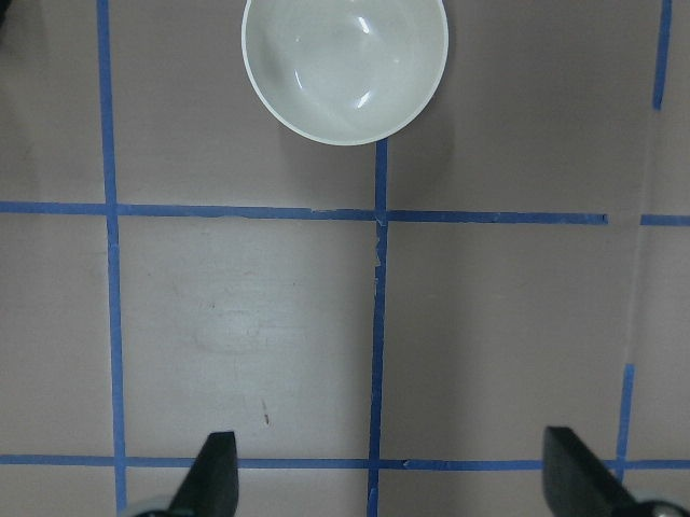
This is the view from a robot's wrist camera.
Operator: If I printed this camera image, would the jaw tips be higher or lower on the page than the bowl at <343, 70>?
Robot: lower
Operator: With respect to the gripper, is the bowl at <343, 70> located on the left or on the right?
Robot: left
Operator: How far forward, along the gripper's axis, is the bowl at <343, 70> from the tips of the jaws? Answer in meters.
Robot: 0.29 meters
